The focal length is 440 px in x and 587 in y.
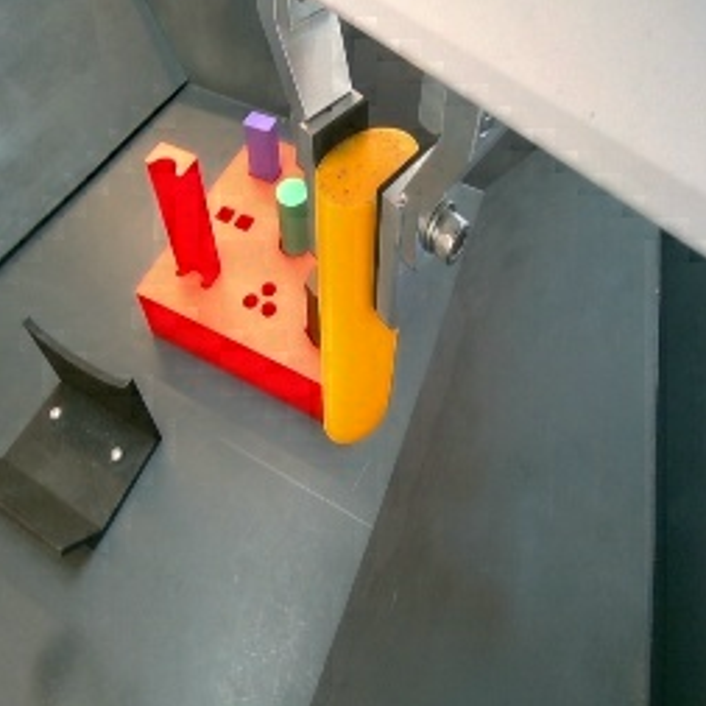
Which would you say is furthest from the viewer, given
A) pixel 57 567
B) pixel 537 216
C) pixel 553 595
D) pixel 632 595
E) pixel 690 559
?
pixel 537 216

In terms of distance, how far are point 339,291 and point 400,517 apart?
0.782ft

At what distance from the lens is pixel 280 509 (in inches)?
15.01

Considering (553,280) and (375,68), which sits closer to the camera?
(553,280)

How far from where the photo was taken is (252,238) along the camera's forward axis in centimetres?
46.5

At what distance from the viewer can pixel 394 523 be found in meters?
0.350

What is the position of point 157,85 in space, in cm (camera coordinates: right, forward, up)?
(-30.2, 66.2, 31.1)

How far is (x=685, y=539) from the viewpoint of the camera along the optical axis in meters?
0.258

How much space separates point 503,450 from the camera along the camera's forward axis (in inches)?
12.15

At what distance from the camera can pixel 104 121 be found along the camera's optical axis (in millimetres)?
603

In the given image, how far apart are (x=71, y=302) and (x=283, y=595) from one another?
352 millimetres

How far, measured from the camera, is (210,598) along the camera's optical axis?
34.6 centimetres

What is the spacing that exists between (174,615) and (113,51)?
0.602 metres

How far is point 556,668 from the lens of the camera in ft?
0.681

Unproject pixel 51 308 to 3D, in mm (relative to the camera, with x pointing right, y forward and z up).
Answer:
(-338, 479, 38)

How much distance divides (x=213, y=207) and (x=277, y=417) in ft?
0.655

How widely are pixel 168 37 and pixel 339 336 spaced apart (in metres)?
0.704

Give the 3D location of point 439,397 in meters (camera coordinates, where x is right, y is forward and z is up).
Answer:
(0.080, 0.404, -0.031)

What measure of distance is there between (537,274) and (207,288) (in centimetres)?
31.2

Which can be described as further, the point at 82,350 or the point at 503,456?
the point at 82,350

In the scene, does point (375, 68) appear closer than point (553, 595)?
No

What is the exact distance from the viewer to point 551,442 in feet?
0.927

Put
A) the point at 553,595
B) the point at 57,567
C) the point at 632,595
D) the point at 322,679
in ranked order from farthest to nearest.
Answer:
the point at 57,567
the point at 322,679
the point at 553,595
the point at 632,595
